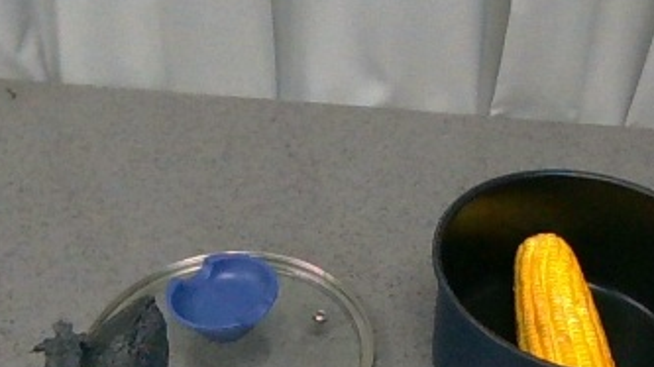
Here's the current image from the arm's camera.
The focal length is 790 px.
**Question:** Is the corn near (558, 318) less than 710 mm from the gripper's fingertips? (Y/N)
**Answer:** Y

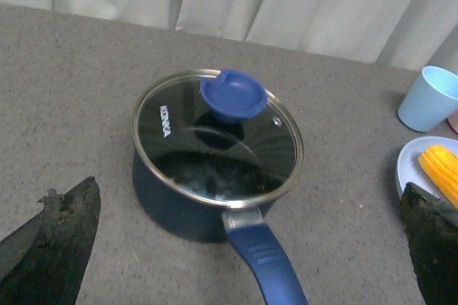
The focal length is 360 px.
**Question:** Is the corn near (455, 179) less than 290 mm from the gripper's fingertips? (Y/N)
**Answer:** N

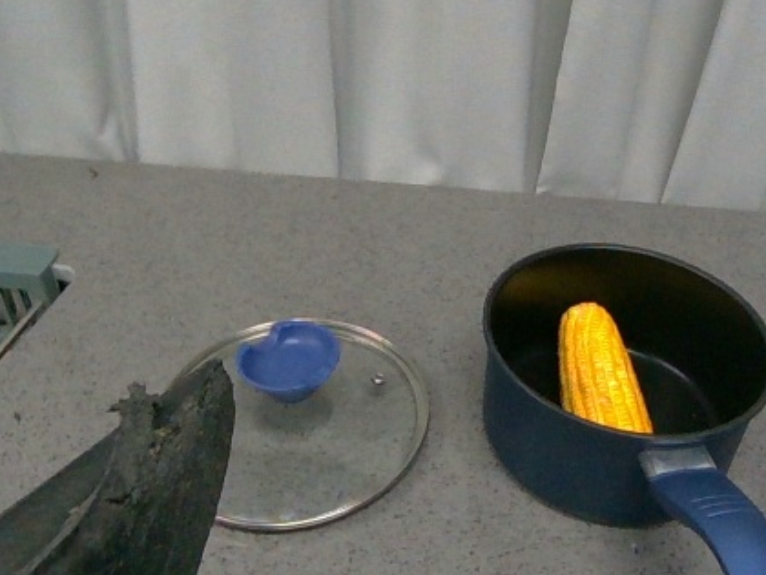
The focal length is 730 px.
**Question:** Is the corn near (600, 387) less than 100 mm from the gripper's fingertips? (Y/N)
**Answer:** N

